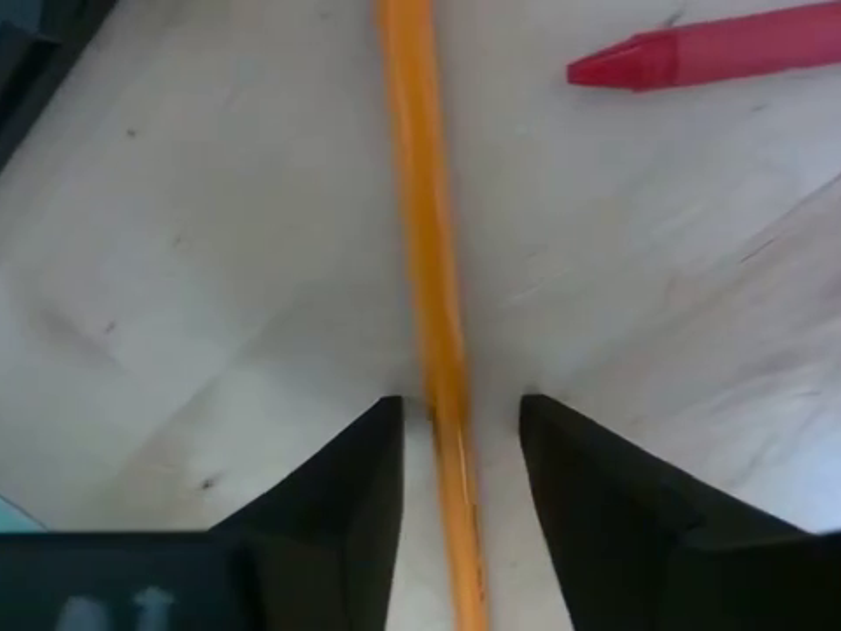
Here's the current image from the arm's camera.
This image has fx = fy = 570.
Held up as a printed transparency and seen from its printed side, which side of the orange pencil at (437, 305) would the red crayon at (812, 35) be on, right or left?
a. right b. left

a

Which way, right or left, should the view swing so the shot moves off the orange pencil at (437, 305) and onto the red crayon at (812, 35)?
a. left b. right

b

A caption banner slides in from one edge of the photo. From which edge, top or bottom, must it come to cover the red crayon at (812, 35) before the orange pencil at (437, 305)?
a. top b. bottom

a

